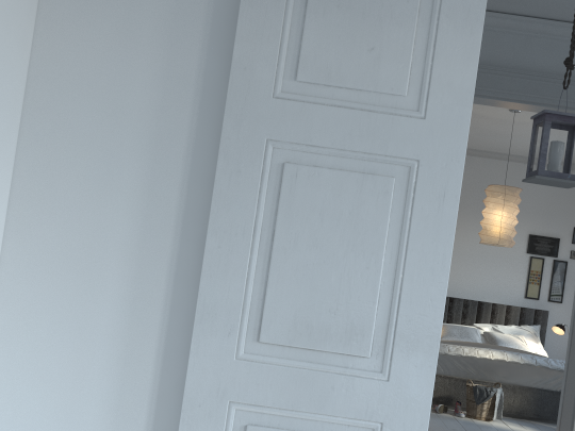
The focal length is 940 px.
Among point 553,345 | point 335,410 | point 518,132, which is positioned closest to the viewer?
point 335,410

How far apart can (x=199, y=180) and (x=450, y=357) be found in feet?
22.1

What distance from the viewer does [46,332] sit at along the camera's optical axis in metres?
2.64

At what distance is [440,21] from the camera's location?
2580 millimetres

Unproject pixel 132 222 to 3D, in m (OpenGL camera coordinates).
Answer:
(-0.43, -0.02, -2.65)

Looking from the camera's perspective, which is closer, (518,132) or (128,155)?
(128,155)

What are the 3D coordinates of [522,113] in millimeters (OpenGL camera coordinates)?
(2138, 930, -8572)

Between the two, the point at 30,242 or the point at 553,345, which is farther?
the point at 553,345

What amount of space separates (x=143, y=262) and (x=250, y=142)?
1.49 feet

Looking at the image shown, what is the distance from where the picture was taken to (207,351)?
2548mm

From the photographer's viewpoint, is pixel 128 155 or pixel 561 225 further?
pixel 561 225

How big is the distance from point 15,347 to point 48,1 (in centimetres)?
97

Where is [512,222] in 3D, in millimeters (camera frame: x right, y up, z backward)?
(1995, -67, -8311)

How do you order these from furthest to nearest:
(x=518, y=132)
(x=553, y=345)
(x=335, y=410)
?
(x=553, y=345) > (x=518, y=132) > (x=335, y=410)

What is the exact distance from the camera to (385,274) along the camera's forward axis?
255 centimetres

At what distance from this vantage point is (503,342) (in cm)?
1028

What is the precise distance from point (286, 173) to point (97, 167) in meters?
0.54

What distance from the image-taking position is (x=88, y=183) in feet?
8.73

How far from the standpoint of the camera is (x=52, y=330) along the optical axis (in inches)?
104

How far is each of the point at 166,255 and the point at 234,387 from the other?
0.41 metres

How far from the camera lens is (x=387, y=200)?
256 centimetres

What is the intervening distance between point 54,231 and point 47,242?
0.04 metres

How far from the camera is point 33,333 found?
2641mm
